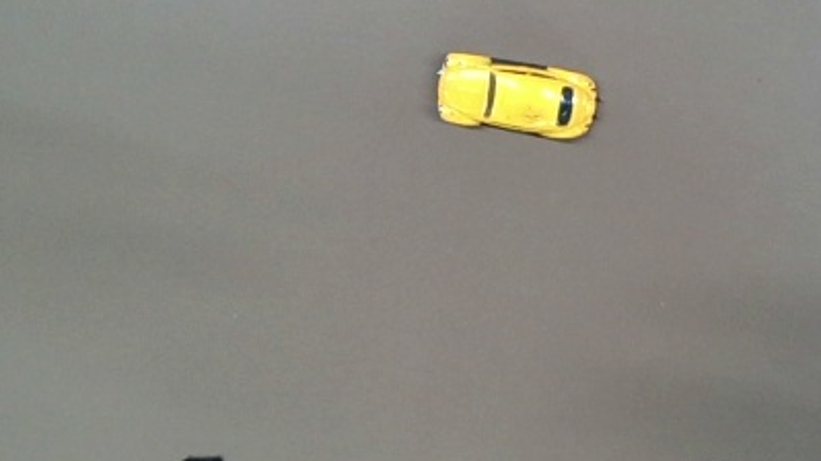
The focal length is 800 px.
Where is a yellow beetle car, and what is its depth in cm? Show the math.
Location: (498, 93)
Opposite edges: (439, 85), (596, 108)
Size in pixels = √((596 - 439)² + (108 - 85)²) = 159 px
Actual size ≈ 10.6 cm
Depth = focal length · actual size / size in pixels = 800 · 10.6 / 159 = 53.3 cm
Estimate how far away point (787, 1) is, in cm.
53.3
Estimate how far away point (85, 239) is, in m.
0.593
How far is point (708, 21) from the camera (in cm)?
53.9
